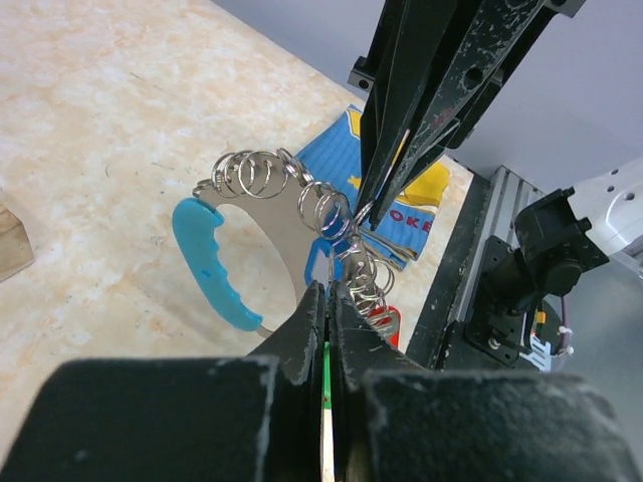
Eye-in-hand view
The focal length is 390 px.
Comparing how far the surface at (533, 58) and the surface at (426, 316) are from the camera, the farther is the surface at (533, 58).
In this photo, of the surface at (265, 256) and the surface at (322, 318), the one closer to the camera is the surface at (322, 318).
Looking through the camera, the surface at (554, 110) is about 628mm away.
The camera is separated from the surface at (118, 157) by 417mm.
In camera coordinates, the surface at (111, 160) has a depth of 411mm.
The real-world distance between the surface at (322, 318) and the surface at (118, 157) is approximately 397mm.
